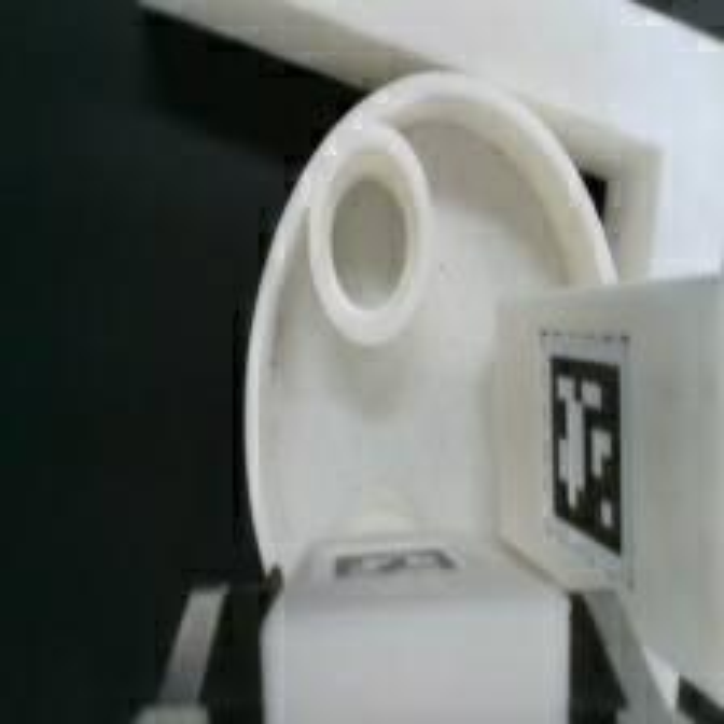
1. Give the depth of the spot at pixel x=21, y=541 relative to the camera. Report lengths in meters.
0.162 meters or so.
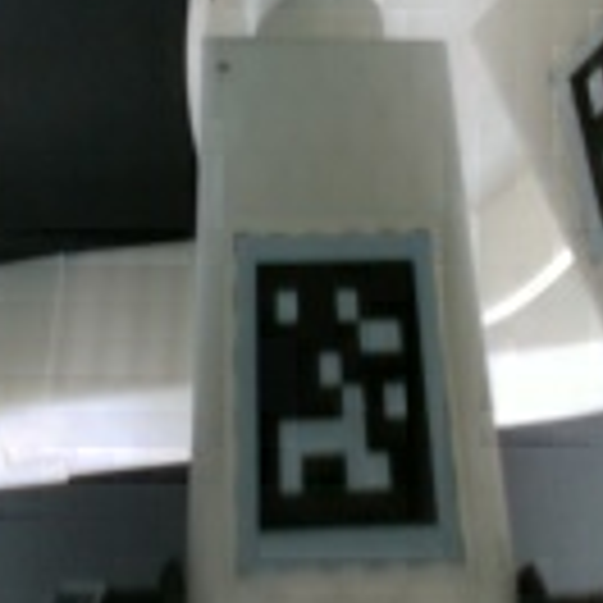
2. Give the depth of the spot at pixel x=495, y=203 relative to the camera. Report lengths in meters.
0.193 meters or so.
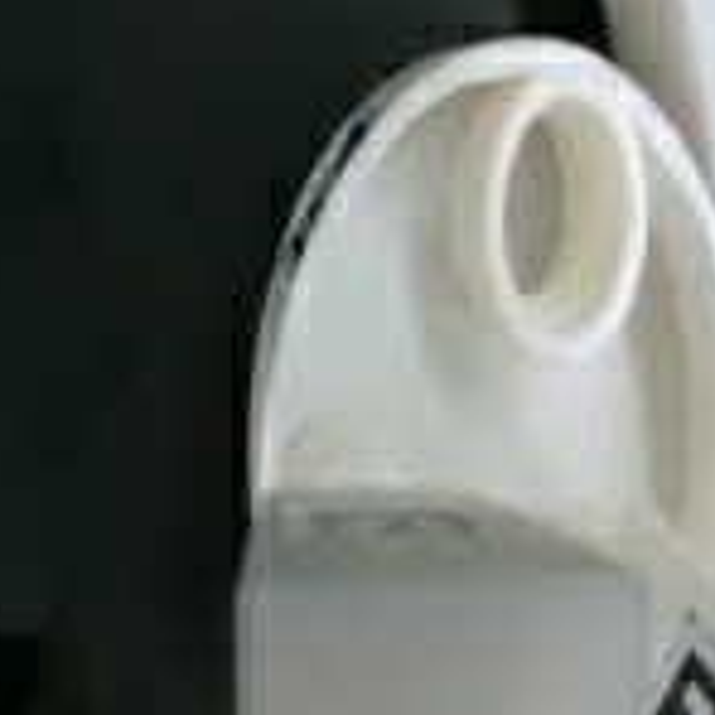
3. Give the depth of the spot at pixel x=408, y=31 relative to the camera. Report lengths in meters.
0.163 meters or so.
